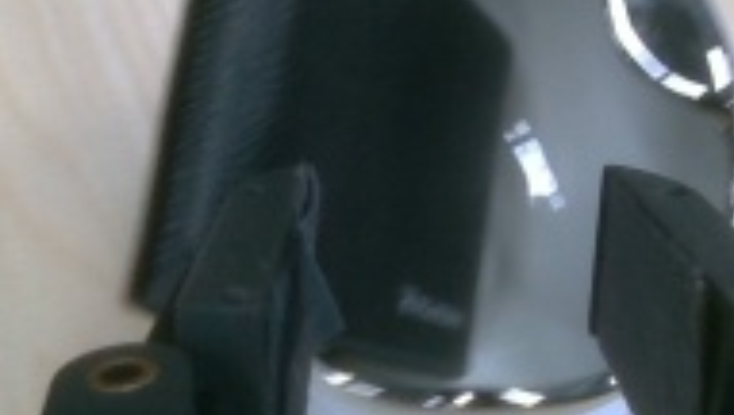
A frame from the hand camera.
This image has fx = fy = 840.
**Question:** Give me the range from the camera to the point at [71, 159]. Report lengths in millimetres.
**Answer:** The point at [71, 159] sits about 253 millimetres away.

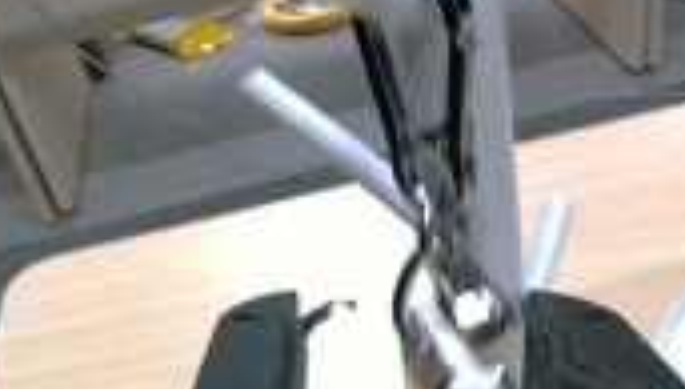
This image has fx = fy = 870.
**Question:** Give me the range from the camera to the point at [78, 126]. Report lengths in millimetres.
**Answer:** The point at [78, 126] sits about 2191 millimetres away.

